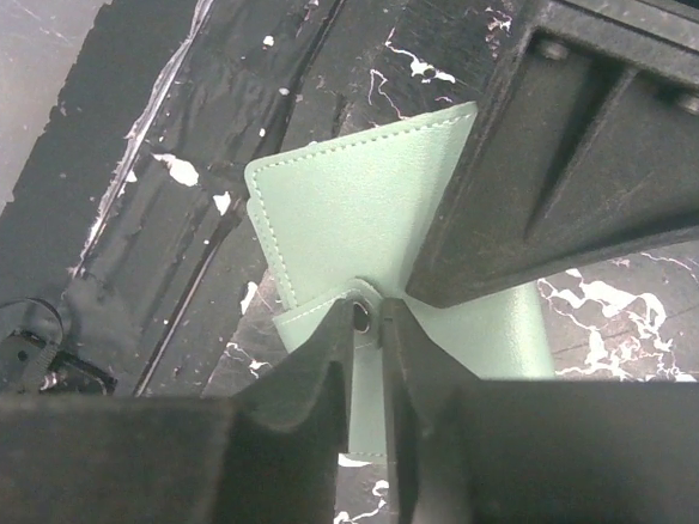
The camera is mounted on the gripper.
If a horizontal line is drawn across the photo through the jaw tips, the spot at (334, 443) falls below it.
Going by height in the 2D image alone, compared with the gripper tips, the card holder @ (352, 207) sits higher.
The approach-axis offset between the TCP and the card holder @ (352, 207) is 0.8 inches.
